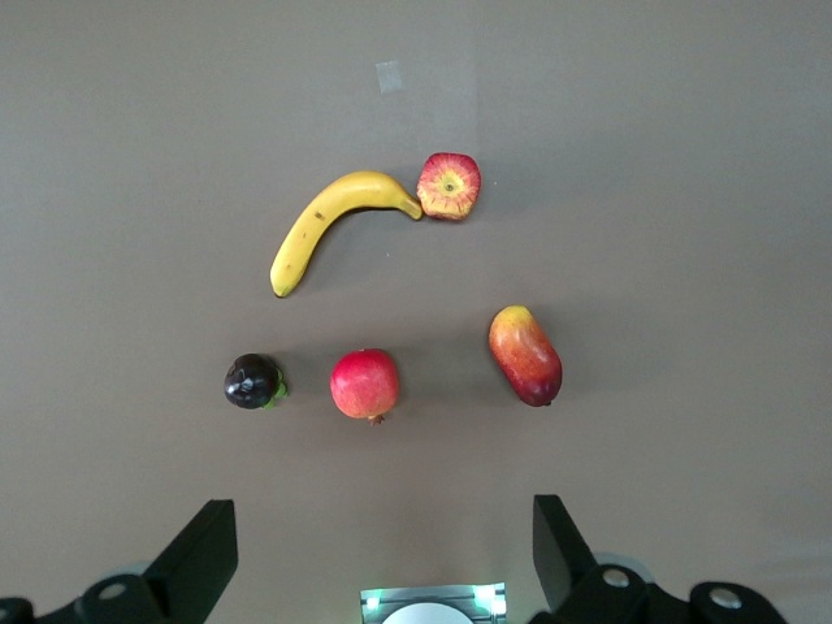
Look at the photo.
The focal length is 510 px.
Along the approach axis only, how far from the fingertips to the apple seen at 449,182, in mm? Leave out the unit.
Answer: 352
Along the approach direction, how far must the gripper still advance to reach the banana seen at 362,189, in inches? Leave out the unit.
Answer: 14.9
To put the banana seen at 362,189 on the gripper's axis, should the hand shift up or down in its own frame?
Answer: up
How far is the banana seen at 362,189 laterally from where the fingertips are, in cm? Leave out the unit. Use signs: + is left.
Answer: 5.1
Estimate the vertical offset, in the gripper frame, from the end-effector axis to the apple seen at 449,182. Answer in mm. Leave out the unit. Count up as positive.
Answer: 166
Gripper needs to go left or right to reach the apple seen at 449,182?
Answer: right
